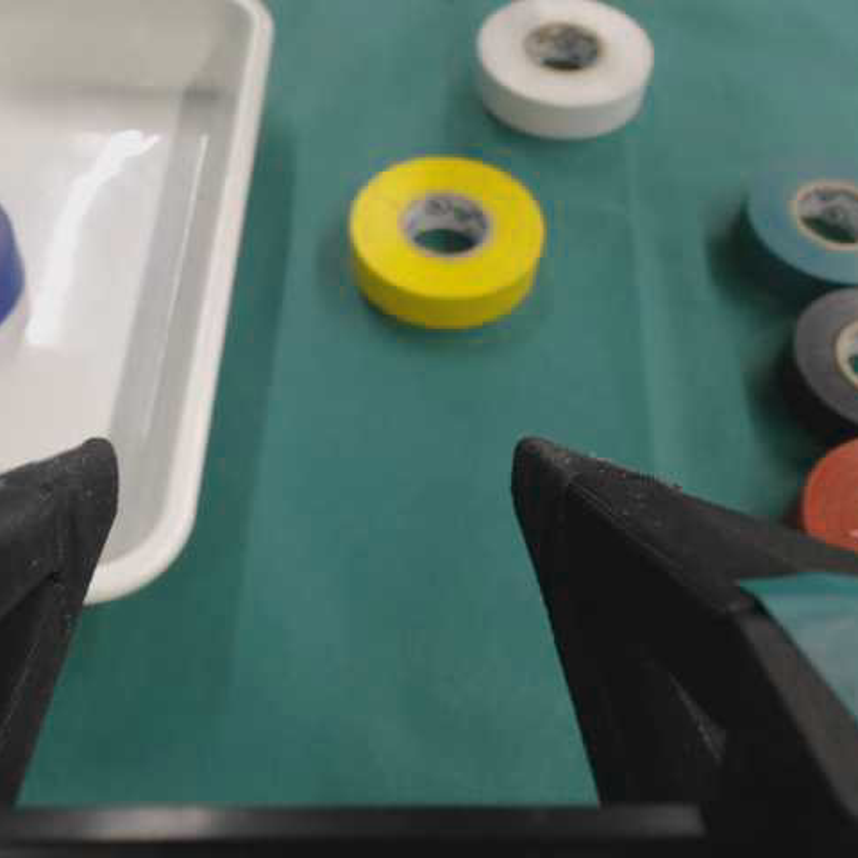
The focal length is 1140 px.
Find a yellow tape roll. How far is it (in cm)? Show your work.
Location: (447, 231)
Edges: (353, 243), (542, 243)
Size in the image = 542 - 353 = 189 px
Real size ~ 7.2 cm
Depth = focal length * real size / size in the image = 1140 * 7.2 / 189 = 43.4 cm
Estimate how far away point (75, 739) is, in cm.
34.4
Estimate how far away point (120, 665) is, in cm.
35.7
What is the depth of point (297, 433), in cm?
40.8
